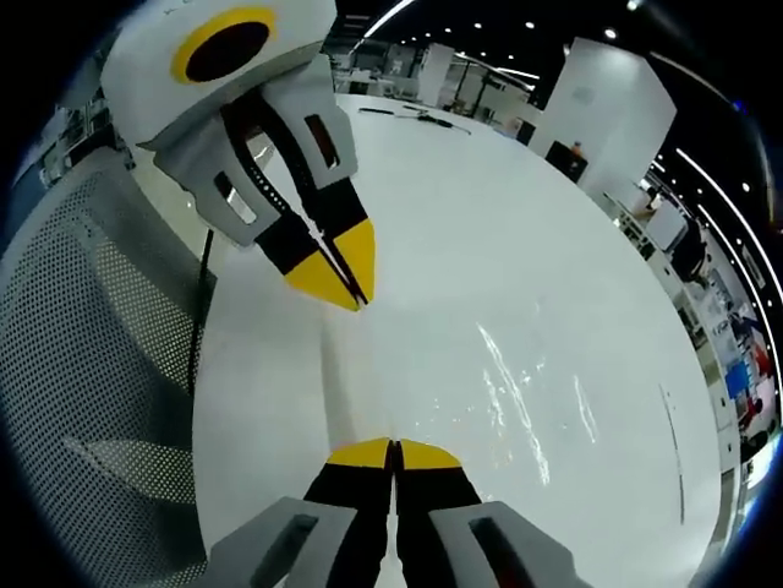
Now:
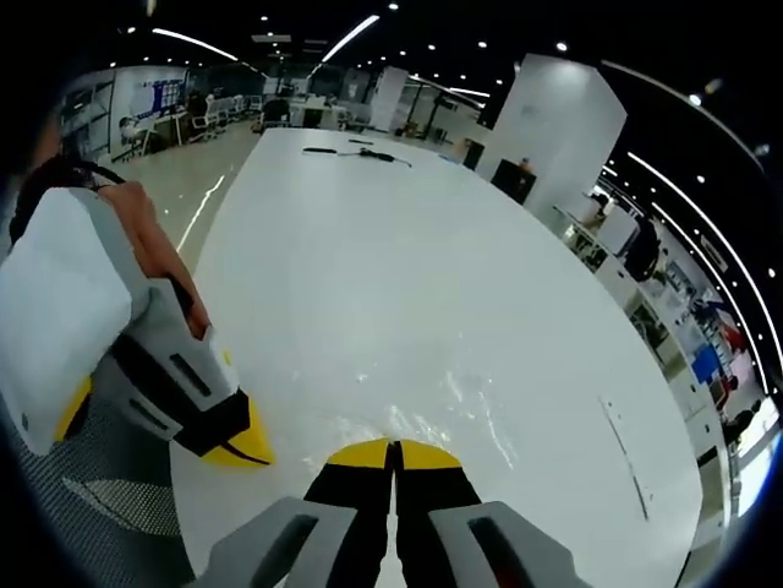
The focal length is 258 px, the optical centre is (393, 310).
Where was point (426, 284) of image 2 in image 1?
[503, 241]
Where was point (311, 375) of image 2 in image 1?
[389, 319]
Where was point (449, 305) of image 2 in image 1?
[528, 265]
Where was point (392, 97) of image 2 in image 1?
[438, 74]
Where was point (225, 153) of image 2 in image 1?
hidden
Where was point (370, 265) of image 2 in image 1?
[445, 214]
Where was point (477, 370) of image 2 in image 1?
[560, 335]
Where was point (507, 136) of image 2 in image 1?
[558, 118]
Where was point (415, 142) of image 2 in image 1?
[465, 118]
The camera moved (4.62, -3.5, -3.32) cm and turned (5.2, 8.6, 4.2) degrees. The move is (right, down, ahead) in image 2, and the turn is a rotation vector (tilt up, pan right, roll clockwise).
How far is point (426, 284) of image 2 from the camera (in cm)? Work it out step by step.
Match in image 1: (503, 241)
Lens distortion: too large to triangulate
Estimated depth ≈ 38.2 cm
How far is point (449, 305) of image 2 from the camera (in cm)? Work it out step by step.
Match in image 1: (528, 265)
Lens distortion: too large to triangulate
Estimated depth ≈ 36.5 cm
